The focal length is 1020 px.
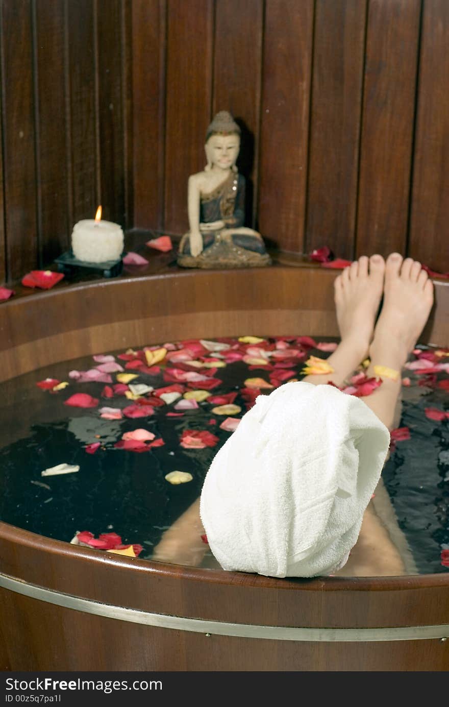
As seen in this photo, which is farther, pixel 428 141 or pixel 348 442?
pixel 428 141

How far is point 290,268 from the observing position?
291cm

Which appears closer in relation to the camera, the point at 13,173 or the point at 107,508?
the point at 107,508

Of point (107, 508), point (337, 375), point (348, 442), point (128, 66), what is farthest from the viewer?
point (128, 66)

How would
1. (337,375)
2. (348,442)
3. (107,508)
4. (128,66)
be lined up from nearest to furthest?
(348,442) → (107,508) → (337,375) → (128,66)

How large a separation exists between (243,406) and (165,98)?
1234 mm

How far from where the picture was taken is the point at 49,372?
2.59 metres

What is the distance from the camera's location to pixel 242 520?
53.3 inches

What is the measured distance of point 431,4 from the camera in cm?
272

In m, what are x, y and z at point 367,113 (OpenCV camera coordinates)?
(0.41, -0.69, 2.90)

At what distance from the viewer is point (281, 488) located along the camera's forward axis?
1.32m

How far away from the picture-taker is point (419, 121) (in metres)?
2.85

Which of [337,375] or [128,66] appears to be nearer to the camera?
[337,375]

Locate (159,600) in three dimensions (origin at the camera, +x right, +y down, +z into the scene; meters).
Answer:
(-0.09, 0.35, 1.44)

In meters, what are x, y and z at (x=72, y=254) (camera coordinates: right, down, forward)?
(-0.43, -0.28, 2.87)

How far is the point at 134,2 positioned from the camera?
312 cm

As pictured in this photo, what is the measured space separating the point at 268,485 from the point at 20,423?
1116 mm

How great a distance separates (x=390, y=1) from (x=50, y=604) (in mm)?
1983

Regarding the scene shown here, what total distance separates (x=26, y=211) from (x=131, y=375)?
0.57m

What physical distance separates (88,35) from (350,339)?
1.16 meters

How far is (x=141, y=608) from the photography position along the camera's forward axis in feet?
4.75

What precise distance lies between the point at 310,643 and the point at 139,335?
149 cm

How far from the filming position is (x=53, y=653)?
1516 millimetres
